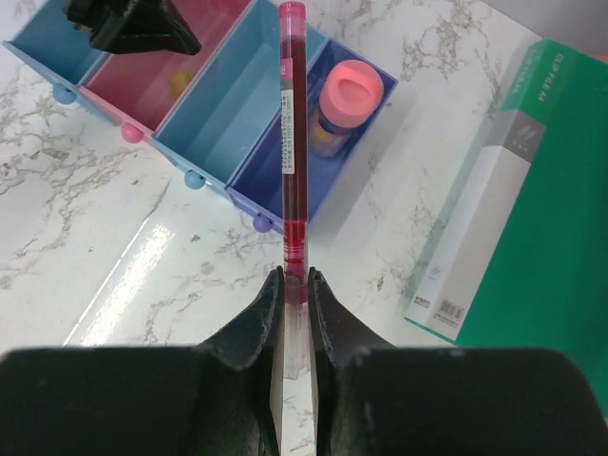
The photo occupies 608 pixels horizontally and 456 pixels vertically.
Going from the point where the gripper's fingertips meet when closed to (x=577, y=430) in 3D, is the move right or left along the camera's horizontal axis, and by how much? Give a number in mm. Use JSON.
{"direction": "right", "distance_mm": 24}

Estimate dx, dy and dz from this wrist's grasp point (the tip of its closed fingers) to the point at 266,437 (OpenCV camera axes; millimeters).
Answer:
(-5, 19, -79)

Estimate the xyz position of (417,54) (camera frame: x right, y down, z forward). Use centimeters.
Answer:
(12.9, -19.4, 41.2)

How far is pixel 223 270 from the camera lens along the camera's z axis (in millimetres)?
371

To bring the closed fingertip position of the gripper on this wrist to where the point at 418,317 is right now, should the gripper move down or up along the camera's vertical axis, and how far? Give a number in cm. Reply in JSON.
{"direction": "down", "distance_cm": 6.0}

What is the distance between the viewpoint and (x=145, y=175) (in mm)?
377

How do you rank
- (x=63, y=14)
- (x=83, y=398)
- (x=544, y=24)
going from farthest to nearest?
(x=544, y=24) → (x=63, y=14) → (x=83, y=398)

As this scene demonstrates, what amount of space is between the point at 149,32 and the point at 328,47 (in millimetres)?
149

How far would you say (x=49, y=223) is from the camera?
36.6 cm

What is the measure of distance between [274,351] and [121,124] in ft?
1.19

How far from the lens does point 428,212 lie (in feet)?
1.28

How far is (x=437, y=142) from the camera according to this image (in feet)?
1.32

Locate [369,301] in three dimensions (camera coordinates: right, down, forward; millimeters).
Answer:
(68, 74, 376)

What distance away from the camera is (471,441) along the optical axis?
29mm

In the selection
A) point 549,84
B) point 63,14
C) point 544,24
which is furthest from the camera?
point 544,24

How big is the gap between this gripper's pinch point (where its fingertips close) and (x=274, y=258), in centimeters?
22.8

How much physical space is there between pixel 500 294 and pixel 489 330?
0.113 ft

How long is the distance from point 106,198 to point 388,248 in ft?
0.95

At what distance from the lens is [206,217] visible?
0.38 metres

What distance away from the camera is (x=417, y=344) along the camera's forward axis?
0.37 m

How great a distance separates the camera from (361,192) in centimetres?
38.9

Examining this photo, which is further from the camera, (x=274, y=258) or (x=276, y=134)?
(x=274, y=258)

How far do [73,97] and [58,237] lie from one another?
0.14m

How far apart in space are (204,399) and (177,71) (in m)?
0.41

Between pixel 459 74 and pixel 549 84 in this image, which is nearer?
pixel 549 84

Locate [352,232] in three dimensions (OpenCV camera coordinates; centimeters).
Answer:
(5.2, 0.4, 38.4)

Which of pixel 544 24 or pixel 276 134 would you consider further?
pixel 544 24
